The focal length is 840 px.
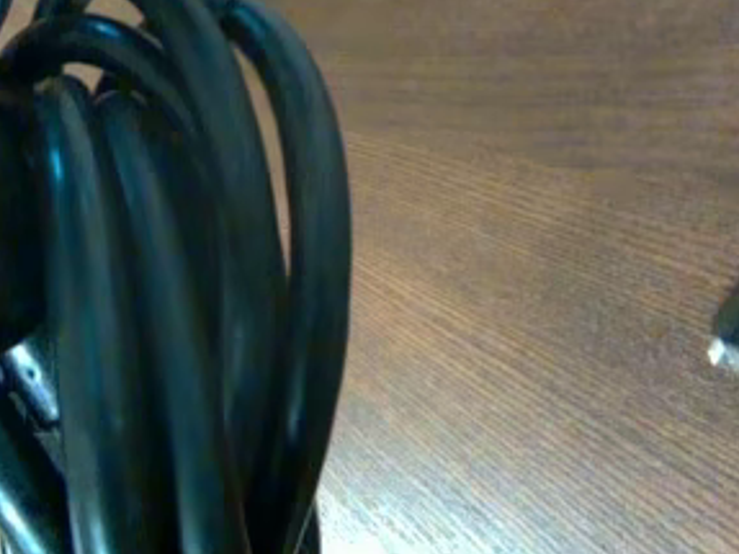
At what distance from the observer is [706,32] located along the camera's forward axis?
10.11 inches

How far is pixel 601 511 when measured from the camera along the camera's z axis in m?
0.220

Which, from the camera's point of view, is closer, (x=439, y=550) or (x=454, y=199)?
(x=439, y=550)

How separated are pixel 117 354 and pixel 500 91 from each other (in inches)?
10.77

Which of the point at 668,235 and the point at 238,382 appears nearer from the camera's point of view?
the point at 238,382

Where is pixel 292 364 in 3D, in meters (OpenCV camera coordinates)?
(-0.007, 0.008, 0.076)

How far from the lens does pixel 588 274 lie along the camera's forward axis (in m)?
0.254

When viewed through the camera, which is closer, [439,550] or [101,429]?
[101,429]

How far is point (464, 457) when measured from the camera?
262 millimetres

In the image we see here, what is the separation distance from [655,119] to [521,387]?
0.281 ft

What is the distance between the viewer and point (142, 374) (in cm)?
6.7

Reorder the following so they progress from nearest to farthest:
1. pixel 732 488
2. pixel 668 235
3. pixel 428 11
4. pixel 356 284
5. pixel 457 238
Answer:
pixel 732 488 → pixel 668 235 → pixel 457 238 → pixel 356 284 → pixel 428 11

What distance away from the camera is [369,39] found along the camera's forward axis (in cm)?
42.3

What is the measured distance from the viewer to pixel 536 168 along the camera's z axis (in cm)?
29.0

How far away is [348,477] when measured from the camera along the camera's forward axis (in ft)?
0.986

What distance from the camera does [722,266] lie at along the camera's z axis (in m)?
0.222

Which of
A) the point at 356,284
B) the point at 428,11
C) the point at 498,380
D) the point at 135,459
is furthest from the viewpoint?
the point at 428,11

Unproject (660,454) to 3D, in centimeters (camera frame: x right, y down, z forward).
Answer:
(6.8, 4.3, 21.4)

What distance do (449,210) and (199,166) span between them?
0.242 m

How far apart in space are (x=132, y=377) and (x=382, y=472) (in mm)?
231

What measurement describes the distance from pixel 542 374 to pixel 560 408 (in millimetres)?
13

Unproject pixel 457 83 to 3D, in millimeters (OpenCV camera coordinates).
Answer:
(33, -77, 347)
